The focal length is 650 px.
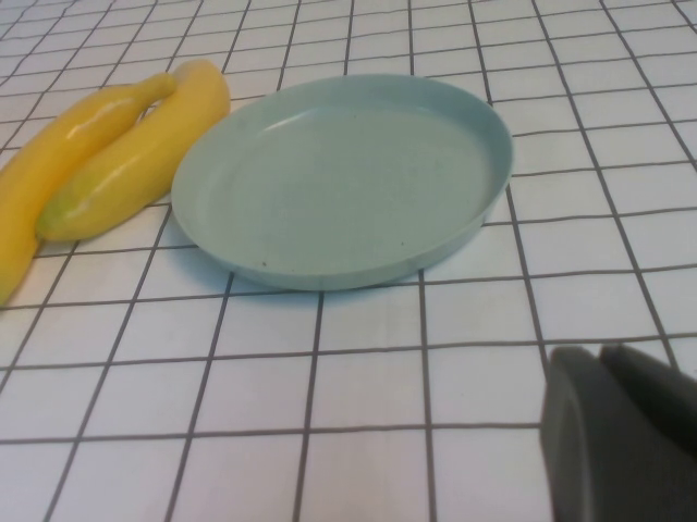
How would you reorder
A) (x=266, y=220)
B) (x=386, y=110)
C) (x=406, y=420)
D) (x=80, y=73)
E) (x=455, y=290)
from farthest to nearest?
1. (x=80, y=73)
2. (x=386, y=110)
3. (x=266, y=220)
4. (x=455, y=290)
5. (x=406, y=420)

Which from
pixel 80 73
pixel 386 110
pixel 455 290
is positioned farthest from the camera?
pixel 80 73

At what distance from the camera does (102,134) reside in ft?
1.309

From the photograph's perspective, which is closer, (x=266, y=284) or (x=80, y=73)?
(x=266, y=284)

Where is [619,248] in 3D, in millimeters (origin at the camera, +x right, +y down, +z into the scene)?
(133, -10, 314)

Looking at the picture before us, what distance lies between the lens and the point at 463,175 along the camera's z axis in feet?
1.191

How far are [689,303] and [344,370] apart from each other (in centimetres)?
15.2

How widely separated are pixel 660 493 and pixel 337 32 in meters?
0.511

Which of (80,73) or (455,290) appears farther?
(80,73)

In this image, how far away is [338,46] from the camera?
0.508 m

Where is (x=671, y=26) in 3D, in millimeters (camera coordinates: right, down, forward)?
(236, -173, 469)

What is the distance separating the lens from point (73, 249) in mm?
366

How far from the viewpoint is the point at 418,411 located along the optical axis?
0.262 meters

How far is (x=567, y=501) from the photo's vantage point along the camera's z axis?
0.061m

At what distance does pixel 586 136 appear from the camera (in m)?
0.384

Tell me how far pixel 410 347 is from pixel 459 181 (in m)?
0.117

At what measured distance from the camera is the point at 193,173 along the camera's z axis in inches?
14.88

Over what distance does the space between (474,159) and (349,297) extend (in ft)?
0.391

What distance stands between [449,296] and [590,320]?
62mm

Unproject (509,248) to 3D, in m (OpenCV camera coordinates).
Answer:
(0.084, -0.010, 0.324)

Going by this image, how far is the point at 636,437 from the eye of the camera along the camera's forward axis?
0.260 feet

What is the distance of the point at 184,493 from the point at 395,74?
0.287m

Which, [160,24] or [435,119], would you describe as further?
[160,24]
